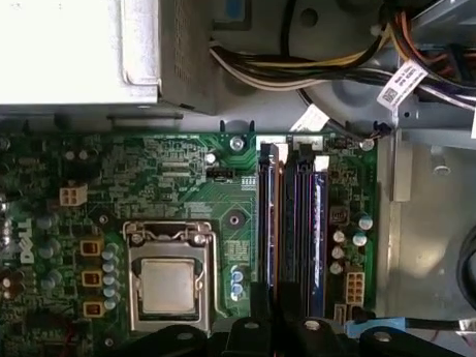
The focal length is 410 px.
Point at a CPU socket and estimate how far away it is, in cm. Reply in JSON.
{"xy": [172, 255], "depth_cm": 23.1}
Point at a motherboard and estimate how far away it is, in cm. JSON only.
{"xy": [90, 242], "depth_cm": 23.0}
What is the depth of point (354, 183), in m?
0.230
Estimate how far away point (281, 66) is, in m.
0.221
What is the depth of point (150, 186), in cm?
23.1
